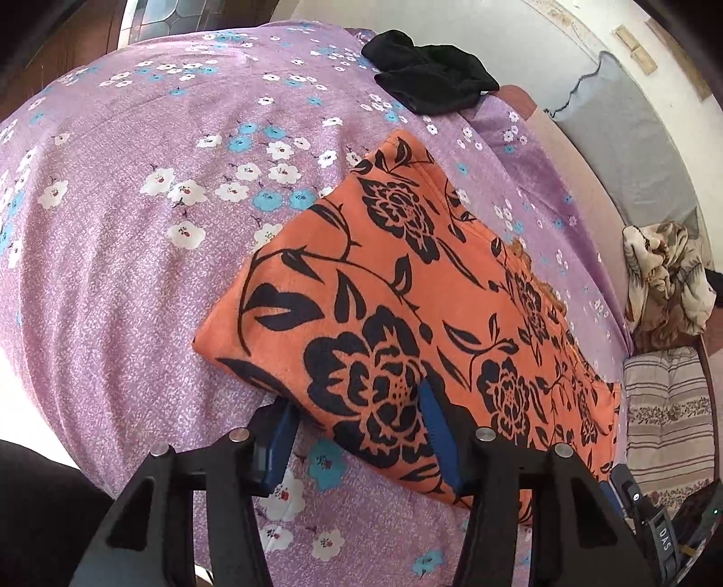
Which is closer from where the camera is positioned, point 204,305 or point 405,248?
point 204,305

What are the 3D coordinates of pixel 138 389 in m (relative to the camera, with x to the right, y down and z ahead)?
(-0.096, 0.035, 0.089)

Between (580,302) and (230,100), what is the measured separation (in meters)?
0.673

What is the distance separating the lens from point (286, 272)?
4.29 inches

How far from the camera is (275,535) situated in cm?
9.3

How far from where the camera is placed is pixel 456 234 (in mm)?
225

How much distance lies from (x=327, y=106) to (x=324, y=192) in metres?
0.172

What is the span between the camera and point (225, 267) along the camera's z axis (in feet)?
0.425

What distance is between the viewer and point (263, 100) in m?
0.213

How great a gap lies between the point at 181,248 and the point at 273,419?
10.0 centimetres

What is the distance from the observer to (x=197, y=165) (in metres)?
0.142

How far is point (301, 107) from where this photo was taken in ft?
0.774

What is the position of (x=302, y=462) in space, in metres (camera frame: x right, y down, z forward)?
(-0.026, 0.070, 0.113)

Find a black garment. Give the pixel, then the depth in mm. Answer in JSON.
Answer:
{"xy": [429, 86], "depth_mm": 394}

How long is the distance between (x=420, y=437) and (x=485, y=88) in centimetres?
71.7

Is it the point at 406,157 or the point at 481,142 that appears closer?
the point at 406,157

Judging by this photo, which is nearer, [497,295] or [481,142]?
[497,295]

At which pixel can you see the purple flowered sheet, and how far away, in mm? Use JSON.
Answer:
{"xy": [135, 225], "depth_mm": 109}

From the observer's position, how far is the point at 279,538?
9.3 cm
